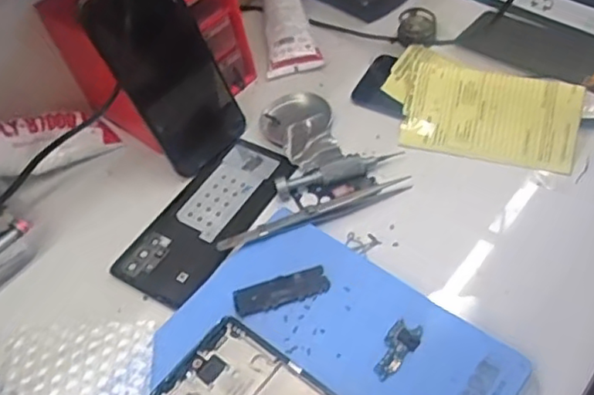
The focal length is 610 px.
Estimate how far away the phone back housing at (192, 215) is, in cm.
49.8
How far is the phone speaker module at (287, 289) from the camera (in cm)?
43.5
